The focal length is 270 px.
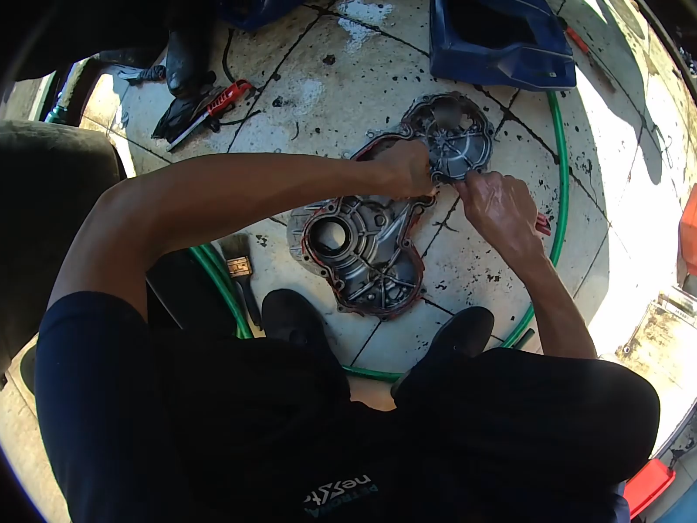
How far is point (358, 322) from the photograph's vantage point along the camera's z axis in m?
0.497

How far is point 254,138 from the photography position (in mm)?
414

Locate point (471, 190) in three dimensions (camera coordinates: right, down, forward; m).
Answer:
(0.150, -0.090, 0.301)

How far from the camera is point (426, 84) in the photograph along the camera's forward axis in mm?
379

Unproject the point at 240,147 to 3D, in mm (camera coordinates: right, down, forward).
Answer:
(-195, -201, 417)

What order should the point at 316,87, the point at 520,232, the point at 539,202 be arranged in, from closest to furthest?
the point at 520,232 < the point at 316,87 < the point at 539,202

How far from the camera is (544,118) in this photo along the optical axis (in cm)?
37.7

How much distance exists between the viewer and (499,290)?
0.477 m

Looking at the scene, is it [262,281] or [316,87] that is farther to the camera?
[262,281]

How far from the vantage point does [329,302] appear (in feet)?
1.597

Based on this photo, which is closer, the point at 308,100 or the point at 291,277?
the point at 308,100

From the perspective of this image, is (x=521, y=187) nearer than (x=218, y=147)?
Yes

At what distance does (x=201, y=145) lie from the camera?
0.414m

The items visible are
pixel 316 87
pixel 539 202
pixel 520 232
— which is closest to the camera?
pixel 520 232

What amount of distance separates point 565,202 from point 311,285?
536 millimetres

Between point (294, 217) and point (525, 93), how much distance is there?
509mm

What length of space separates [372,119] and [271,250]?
11.15 inches

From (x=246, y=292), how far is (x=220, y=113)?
0.339 m

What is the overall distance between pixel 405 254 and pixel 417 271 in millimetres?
34

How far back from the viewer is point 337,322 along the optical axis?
50.0 centimetres

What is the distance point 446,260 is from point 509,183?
0.216 metres

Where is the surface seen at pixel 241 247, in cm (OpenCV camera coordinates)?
(-18.9, -2.6, 44.5)

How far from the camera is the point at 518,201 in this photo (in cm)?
26.5
